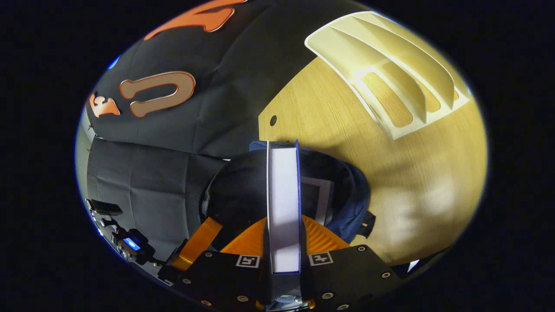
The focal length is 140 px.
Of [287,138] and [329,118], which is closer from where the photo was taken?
[329,118]

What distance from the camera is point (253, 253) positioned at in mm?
74

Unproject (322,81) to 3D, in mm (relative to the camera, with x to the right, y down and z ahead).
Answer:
(146, -292, 374)

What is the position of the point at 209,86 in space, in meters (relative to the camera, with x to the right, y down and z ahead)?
(-0.267, -0.325, 0.422)

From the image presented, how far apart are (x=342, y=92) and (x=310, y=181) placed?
0.932ft

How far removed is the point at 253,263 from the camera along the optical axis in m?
0.058

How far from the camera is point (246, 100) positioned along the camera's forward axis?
584mm

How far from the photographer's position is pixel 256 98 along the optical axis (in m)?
0.592

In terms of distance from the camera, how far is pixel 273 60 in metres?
0.386

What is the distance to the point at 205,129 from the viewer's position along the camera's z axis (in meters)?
0.661

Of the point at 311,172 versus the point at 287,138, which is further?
the point at 287,138

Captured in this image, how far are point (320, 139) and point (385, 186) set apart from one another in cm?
22.4

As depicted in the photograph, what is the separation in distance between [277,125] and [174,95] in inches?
18.44

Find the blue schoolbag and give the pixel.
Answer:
[351,194]

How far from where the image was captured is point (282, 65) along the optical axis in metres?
0.421

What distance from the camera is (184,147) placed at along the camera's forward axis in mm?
700

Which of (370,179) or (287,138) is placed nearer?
(370,179)

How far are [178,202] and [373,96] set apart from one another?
0.999 meters
